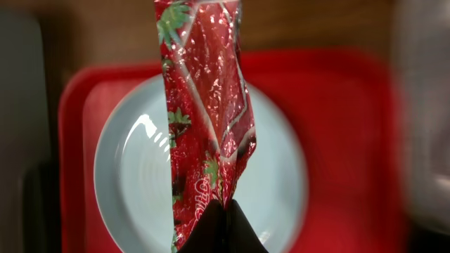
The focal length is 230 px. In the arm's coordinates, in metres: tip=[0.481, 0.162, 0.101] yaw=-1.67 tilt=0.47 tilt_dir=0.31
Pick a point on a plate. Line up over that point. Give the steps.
Plate: pixel (131, 164)
Where the gripper would land: (246, 167)
Gap right in the image ≈ -0.112 m
Gap up in the image ≈ -0.002 m
Image right, in the arm's axes = (cos(yaw), sin(yaw)) = (cos(-1.67), sin(-1.67)) = (-0.099, -0.995)
Image up, in the arm's axes = (-sin(yaw), cos(yaw)) = (0.995, -0.099)
Move = gap right × image right + gap up × image up = -0.112 × (-0.099, -0.995) + (-0.002) × (0.995, -0.099) = (0.009, 0.112) m
Target = tip + move = (0.481, 0.162) + (0.009, 0.112) = (0.490, 0.274) m
Distance to move = √(0.009² + 0.112²) = 0.112 m
Already lined up (within 0.02 m)? 0.112 ≥ 0.02, so no
